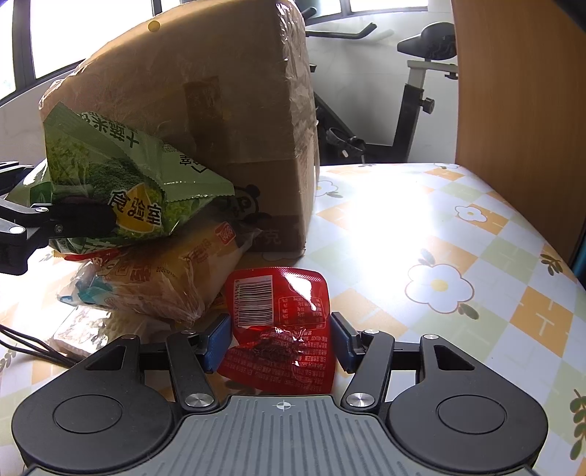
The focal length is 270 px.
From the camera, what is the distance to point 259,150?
7.46 inches

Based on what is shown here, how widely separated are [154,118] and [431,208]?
11.64 inches

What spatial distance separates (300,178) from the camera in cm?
20.7

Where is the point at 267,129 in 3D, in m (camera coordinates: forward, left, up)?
(0.180, 0.008, 0.089)

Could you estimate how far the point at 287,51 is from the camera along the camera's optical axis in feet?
0.503

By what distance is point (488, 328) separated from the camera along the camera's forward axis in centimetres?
13.8

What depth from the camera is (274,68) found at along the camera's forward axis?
15.3 cm

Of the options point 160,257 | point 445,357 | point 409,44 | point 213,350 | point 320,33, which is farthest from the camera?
point 320,33

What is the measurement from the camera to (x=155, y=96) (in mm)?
171

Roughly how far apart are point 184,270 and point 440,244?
21.7 centimetres

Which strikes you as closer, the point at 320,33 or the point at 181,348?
the point at 181,348

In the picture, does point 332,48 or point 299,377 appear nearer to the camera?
point 299,377

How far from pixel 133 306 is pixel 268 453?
0.479 feet

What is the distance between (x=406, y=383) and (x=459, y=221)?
210mm

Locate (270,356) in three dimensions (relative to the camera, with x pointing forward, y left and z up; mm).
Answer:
(105, 3, -41)

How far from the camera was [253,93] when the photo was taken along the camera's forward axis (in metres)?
0.165

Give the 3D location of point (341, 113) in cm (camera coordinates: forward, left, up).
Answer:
(110.3, -28.8, 65.0)

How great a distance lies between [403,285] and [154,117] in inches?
9.26

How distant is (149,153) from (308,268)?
148mm

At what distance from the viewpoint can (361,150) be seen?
71.6 cm

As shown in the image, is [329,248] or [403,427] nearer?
[403,427]

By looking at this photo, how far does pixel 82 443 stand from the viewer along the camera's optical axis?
3.1cm

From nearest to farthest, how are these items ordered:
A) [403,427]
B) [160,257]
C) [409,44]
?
[403,427] < [160,257] < [409,44]
